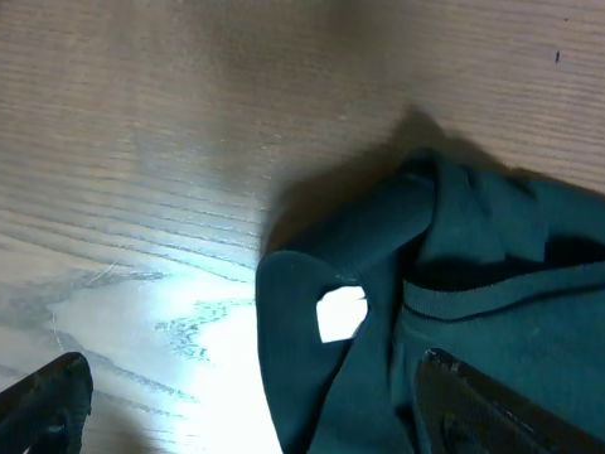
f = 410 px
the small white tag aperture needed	2.8 cm
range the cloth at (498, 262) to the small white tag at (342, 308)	8.3 cm
